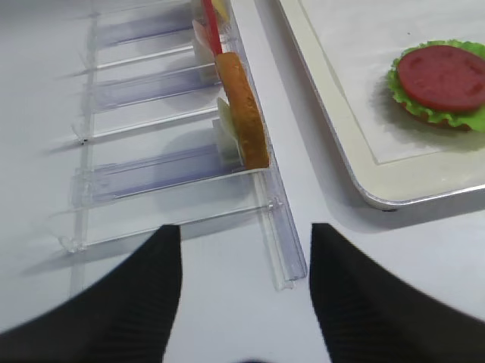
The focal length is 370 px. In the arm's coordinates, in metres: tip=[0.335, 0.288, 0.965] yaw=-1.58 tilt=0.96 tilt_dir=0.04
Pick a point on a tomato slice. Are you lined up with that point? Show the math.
Tomato slice: at (442, 77)
Spot straight below the gripper: (262, 334)
Error right in the image ≈ 0.168 m
Error up in the image ≈ 0.202 m
Image right, in the arm's axes = (cos(yaw), sin(yaw)) = (cos(-1.58), sin(-1.58)) = (-0.009, -1.000)
Image up, in the arm's axes = (-sin(yaw), cos(yaw)) = (1.000, -0.009)
Move = error right × image right + error up × image up = 0.168 × (-0.009, -1.000) + 0.202 × (1.000, -0.009) = (0.200, -0.170) m
New position = tip + move = (0.335, 0.288) + (0.200, -0.170) = (0.535, 0.118) m
Length of the move = √(0.200² + (-0.170)²) = 0.262 m
Lined up (within 0.02 m)? 0.262 ≥ 0.02, so no
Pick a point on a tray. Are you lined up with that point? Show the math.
Tray: at (450, 172)
Spot straight below the gripper: (262, 334)
Error right in the image ≈ 0.161 m
Error up in the image ≈ 0.119 m
Image right, in the arm's axes = (cos(yaw), sin(yaw)) = (cos(-1.58), sin(-1.58)) = (-0.009, -1.000)
Image up, in the arm's axes = (-sin(yaw), cos(yaw)) = (1.000, -0.009)
Move = error right × image right + error up × image up = 0.161 × (-0.009, -1.000) + 0.119 × (1.000, -0.009) = (0.118, -0.162) m
New position = tip + move = (0.335, 0.288) + (0.118, -0.162) = (0.453, 0.126) m
Length of the move = √(0.118² + (-0.162)²) = 0.200 m
Lined up (within 0.02 m)? 0.200 ≥ 0.02, so no
